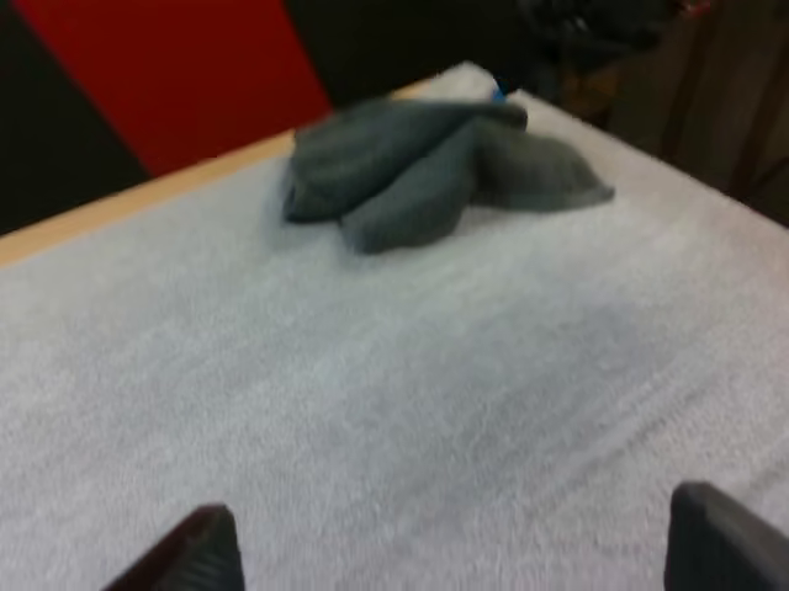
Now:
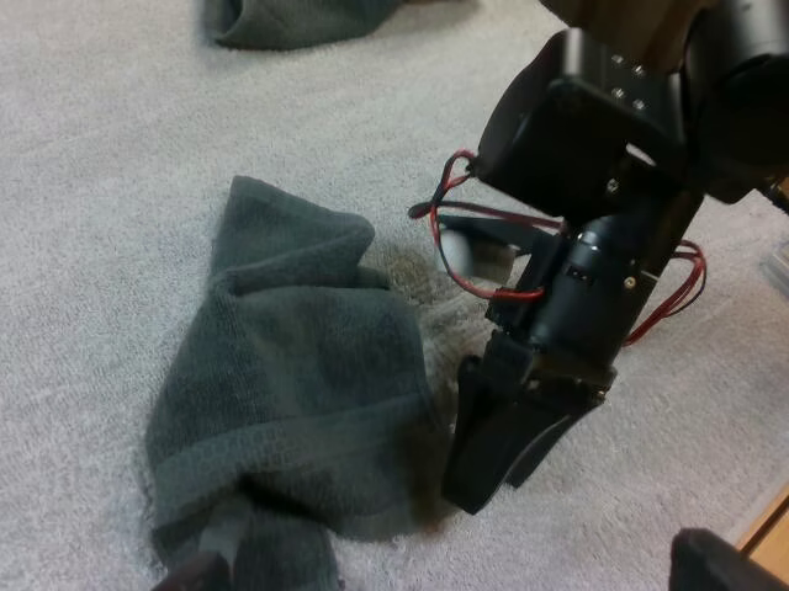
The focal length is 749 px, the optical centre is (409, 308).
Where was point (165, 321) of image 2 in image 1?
[322, 512]
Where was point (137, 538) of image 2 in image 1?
out of view
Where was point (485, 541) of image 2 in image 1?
out of view
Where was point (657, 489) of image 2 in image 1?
out of view
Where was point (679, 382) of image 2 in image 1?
out of view
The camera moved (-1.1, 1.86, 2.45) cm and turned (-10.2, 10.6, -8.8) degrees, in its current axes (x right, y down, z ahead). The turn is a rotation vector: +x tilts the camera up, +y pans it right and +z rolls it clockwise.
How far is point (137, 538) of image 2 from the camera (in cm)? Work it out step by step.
In image 1: out of view, so can't triangulate
Depth ≈ 35.4 cm
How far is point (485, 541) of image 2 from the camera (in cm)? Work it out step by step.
In image 1: out of view, so can't triangulate
Depth ≈ 39.6 cm
